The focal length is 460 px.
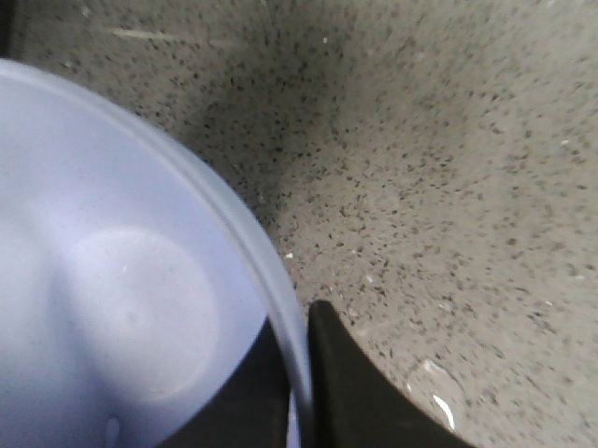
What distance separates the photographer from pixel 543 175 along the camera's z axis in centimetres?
19.3

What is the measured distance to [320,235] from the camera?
0.200 m

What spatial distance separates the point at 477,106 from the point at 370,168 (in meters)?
0.052

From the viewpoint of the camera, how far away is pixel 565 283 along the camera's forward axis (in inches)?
7.57

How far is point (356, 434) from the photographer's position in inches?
2.48

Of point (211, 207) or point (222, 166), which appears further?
point (222, 166)

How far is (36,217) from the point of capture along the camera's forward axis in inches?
5.70

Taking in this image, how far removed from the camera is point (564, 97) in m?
0.193

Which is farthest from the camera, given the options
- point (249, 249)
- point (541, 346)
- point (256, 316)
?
point (541, 346)

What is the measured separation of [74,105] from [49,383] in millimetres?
95

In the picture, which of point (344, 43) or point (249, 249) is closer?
point (249, 249)

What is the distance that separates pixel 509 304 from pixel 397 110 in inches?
3.74

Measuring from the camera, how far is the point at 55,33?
0.211 m

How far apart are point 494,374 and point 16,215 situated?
7.47 inches

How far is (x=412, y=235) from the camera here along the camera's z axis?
0.647 feet

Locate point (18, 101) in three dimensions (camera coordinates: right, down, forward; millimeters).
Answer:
(-68, -27, 110)

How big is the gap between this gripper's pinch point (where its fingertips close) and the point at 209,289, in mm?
40

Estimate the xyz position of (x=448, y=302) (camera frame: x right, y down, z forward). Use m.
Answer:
(0.062, 0.038, 0.196)

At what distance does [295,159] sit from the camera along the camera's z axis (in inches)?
7.91

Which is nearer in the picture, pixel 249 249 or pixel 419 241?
pixel 249 249

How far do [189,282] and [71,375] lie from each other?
0.052 meters

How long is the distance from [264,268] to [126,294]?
7.0cm

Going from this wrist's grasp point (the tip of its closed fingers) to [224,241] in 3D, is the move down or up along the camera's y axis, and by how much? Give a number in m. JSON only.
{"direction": "up", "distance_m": 0.024}

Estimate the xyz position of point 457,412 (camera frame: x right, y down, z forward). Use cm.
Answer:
(6.5, 8.4, 19.5)

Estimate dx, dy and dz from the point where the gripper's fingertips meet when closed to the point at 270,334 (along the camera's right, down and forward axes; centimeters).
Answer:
(-0.7, -0.7, -2.1)

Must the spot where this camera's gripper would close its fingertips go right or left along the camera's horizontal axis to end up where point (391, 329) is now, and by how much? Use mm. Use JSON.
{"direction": "right", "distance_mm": 37}

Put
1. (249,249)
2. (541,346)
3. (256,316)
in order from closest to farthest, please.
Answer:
1. (249,249)
2. (256,316)
3. (541,346)
